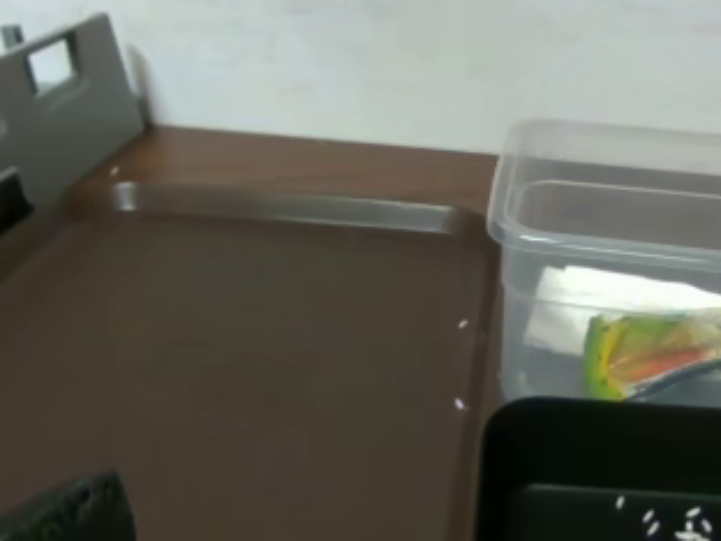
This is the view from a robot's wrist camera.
0.28 m — is the spot at <17, 320> closer than that to the camera? Write 1 for yes and 0 for no.
Answer: 0
0.3 m — is the spot at <484, 278> closer than that to the camera? Write 1 for yes and 0 for no.
Answer: 0
0.1 m — is the spot at <199, 484> closer than that to the camera? Write 1 for yes and 0 for no.
Answer: 0
